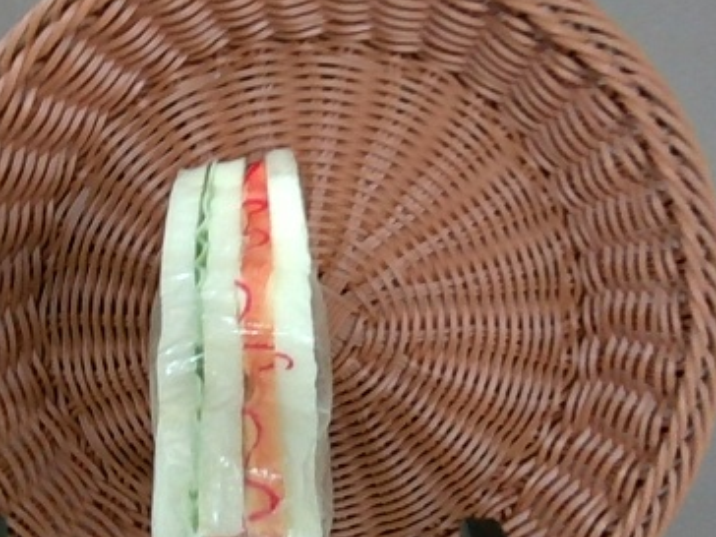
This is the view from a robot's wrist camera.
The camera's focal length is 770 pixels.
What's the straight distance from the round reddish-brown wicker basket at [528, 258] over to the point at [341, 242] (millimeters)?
My estimate is 75 mm.
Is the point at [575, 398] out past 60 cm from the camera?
No.
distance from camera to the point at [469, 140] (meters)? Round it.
0.30 m from the camera.
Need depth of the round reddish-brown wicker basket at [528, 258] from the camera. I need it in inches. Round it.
The camera is 12 in from the round reddish-brown wicker basket at [528, 258].
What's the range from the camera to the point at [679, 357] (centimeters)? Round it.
It's about 28 cm away.
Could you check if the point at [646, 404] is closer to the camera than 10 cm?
No.
